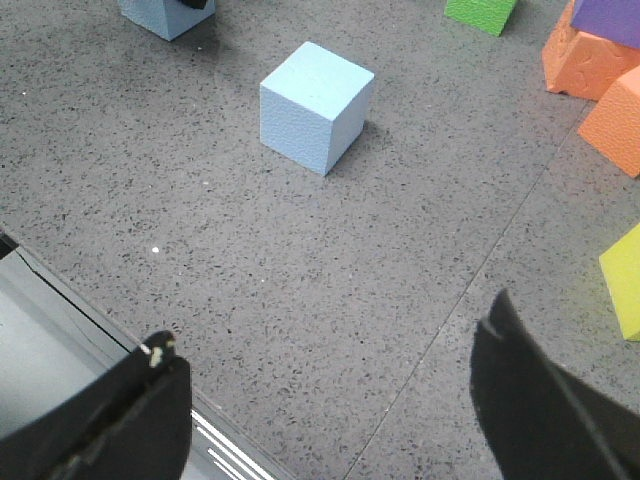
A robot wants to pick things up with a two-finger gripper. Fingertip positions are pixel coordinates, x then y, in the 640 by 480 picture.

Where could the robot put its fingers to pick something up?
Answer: [[257, 101], [375, 107]]

